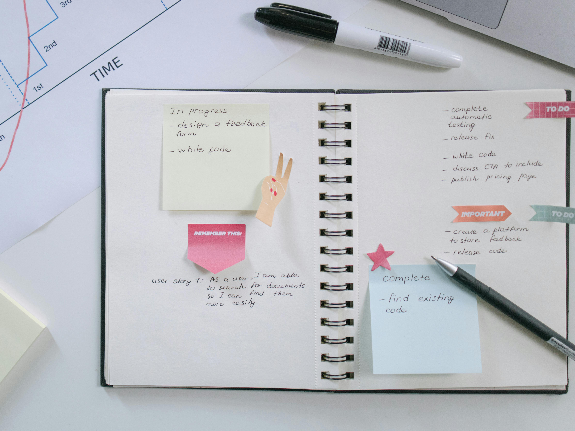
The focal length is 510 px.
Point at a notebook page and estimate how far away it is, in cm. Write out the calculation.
Position in the image: (466, 173)
Edge pixels: (434, 94), (513, 385)
Apparent size = sqrt((513 - 434)**2 + (385 - 94)**2) = 302 px
Physical size ~ 21.2 cm
Distance = focal length * physical size / apparent size = 510 * 21.2 / 302 = 35.8 cm
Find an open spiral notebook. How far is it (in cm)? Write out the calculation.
Position in the image: (330, 239)
Edge pixels: (105, 275), (565, 204)
Apparent size = sqrt((565 - 105)**2 + (275 - 204)**2) = 465 px
Physical size ~ 32.7 cm
Distance = focal length * physical size / apparent size = 510 * 32.7 / 465 = 35.9 cm
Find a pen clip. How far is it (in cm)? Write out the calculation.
Position in the image: (299, 10)
Edge pixels: (270, 3), (332, 16)
Apparent size = sqrt((332 - 270)**2 + (16 - 3)**2) = 63 px
Physical size ~ 4.3 cm
Distance = focal length * physical size / apparent size = 510 * 4.3 / 63 = 34.8 cm
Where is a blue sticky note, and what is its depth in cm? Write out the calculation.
Position in the image: (422, 322)
Edge pixels: (371, 271), (481, 371)
Apparent size = sqrt((481 - 371)**2 + (371 - 271)**2) = 149 px
Physical size ~ 10.4 cm
Distance = focal length * physical size / apparent size = 510 * 10.4 / 149 = 35.6 cm
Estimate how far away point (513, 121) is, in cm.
35.6
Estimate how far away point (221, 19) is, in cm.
35.8
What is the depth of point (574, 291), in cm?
36.5
